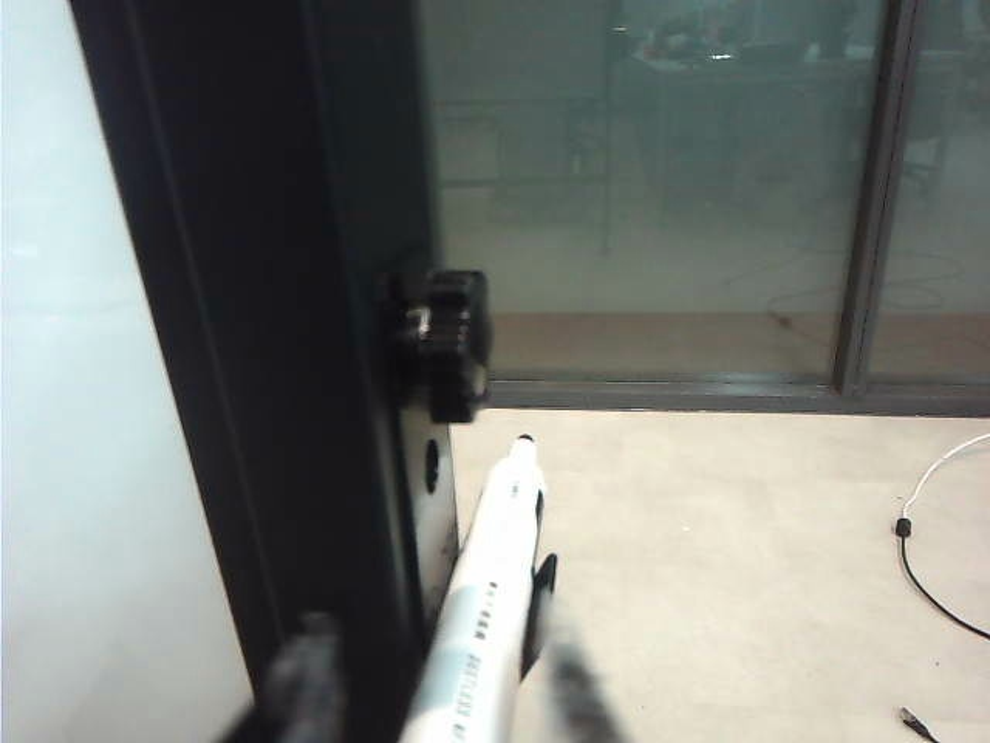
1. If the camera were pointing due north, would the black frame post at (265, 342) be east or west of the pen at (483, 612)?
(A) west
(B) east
A
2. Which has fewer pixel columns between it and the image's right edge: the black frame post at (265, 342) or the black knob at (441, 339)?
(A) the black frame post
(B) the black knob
B
